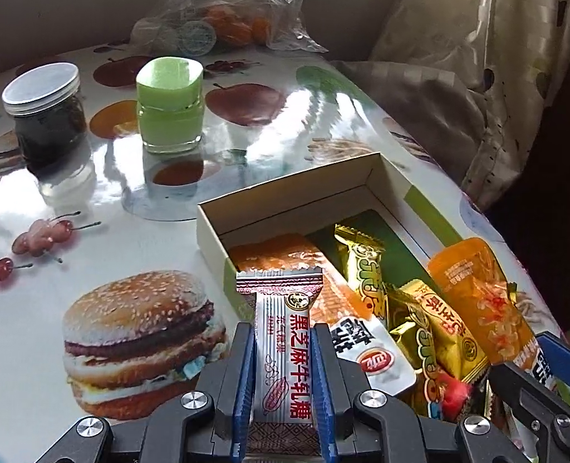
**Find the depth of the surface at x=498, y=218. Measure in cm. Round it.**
Its depth is about 72 cm.

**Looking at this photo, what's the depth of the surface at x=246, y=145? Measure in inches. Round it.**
11 in or so.

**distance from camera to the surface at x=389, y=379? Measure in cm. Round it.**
Around 14 cm.

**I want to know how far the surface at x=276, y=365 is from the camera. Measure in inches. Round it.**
About 4 in.

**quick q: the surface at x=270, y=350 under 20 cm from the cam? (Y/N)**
Y

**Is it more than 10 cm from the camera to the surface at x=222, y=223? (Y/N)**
Y

